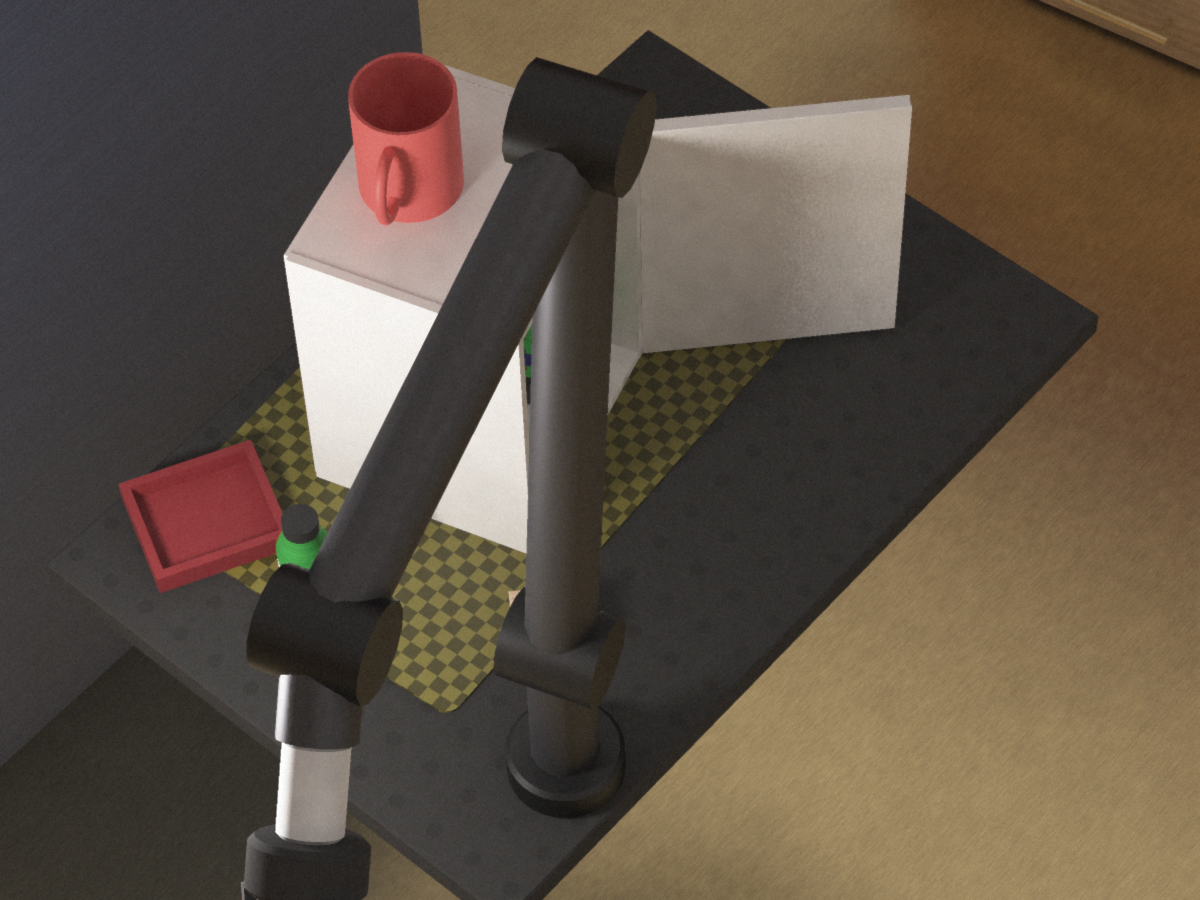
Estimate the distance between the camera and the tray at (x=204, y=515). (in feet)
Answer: 9.9 feet
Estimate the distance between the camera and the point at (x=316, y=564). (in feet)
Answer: 7.6 feet
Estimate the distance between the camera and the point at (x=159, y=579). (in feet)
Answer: 9.7 feet
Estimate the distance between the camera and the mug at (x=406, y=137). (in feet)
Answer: 9.0 feet
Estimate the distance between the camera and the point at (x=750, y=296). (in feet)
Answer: 10.1 feet
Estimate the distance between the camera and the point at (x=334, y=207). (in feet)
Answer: 9.3 feet
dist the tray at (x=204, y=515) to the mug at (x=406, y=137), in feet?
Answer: 1.5 feet
